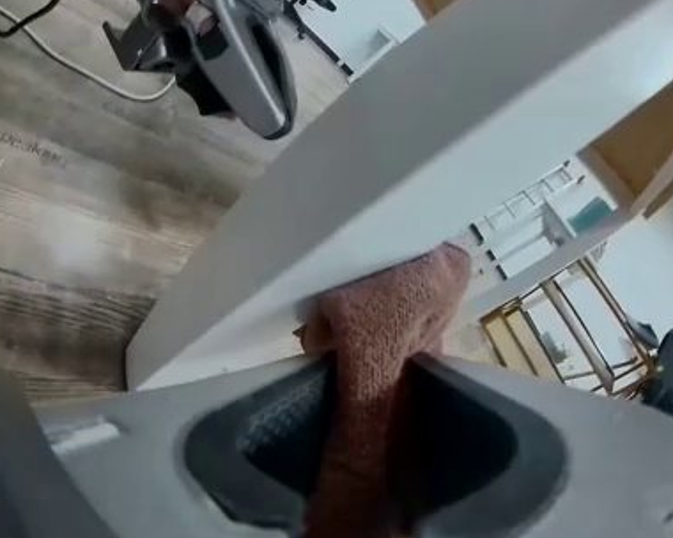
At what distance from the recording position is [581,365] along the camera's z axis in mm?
1325

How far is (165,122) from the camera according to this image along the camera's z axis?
0.45 metres

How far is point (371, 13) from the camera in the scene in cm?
217.9

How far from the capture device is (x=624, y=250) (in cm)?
224.6

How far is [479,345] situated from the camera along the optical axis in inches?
45.40

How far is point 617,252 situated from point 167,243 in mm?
4253

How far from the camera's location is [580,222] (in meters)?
1.22

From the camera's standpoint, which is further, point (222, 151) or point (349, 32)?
point (349, 32)

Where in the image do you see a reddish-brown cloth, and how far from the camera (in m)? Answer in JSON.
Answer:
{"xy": [385, 312], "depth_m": 0.101}

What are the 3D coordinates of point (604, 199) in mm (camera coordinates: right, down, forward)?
(3600, -803, 2437)

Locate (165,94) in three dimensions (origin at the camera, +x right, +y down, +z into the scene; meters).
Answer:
(-0.392, -0.358, 0.470)

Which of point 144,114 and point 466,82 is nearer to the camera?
point 466,82

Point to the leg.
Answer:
[519,98]

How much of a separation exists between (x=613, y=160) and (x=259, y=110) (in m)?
0.79

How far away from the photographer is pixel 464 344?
40.38 inches

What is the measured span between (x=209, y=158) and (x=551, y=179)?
14.024 feet

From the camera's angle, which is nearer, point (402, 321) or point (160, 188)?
point (402, 321)

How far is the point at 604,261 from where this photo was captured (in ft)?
7.92

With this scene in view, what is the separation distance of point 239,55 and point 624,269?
4.20 metres
